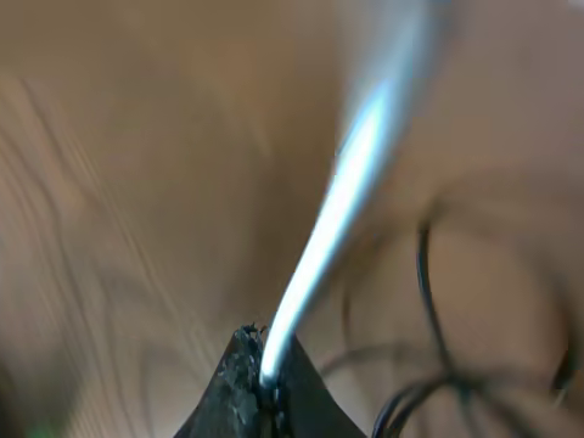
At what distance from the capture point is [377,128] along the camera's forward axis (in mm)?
406

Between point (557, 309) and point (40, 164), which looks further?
point (40, 164)

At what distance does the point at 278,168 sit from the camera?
41.4 cm

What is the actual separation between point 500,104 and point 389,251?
17.7 centimetres

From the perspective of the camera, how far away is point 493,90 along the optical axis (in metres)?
0.393

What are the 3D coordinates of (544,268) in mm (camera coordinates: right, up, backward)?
(189, -37, -316)

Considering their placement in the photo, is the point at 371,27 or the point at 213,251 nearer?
the point at 213,251

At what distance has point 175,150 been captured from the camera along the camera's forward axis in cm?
46.1

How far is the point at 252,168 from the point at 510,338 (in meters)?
0.273

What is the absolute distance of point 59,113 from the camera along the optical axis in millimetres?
550

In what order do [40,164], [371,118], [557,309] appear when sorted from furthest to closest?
[40,164]
[371,118]
[557,309]

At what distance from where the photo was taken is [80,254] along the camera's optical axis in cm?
42.8

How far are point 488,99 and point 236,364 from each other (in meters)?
0.394

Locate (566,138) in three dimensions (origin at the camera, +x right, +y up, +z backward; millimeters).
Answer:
(231, 69, -356)

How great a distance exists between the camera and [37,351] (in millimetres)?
387

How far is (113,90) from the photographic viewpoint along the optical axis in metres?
0.540

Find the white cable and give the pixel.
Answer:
(347, 183)

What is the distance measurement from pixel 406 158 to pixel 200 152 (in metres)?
0.225
